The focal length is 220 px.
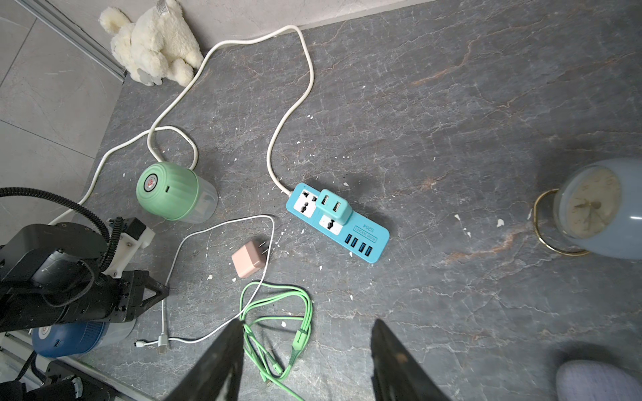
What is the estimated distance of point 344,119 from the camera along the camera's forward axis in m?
0.40

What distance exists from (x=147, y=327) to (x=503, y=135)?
2.169ft

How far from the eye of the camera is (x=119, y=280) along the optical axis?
0.34m

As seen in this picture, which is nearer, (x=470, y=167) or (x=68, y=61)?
(x=470, y=167)

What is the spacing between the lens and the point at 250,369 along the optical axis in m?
0.08

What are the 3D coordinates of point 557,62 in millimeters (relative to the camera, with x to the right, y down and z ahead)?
(352, -183, 318)

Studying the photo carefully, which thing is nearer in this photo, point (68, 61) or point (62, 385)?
point (62, 385)

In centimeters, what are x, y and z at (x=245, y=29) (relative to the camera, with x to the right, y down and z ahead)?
(-15.4, -38.9, 54.5)

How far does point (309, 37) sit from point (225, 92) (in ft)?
0.72

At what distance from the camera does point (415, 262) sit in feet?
1.01

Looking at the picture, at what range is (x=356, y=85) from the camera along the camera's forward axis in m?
0.41

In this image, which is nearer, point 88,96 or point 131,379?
point 131,379

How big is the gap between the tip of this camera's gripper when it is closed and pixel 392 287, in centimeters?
24.9

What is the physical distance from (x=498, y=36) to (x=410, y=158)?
0.758ft

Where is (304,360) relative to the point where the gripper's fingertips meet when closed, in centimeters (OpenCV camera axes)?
(-0.7, 16.1, 22.5)

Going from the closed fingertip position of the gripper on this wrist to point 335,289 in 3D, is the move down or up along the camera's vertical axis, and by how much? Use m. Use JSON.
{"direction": "down", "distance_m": 0.071}

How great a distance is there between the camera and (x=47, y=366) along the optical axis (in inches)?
18.41

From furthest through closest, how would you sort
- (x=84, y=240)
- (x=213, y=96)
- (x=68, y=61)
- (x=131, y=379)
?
(x=68, y=61)
(x=213, y=96)
(x=131, y=379)
(x=84, y=240)

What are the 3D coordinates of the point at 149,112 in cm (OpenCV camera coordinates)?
(-42.2, -21.9, 59.6)

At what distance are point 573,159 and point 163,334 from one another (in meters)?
0.67

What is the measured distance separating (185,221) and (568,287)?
540 mm

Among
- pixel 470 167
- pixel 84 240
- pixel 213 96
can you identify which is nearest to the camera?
pixel 84 240

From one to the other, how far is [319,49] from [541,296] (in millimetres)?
511

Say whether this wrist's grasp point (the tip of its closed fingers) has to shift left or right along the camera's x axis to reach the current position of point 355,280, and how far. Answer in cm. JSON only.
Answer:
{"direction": "right", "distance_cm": 6.7}

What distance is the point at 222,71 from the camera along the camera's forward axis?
1.779 ft

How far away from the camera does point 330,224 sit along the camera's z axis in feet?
1.09

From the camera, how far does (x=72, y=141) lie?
645 millimetres
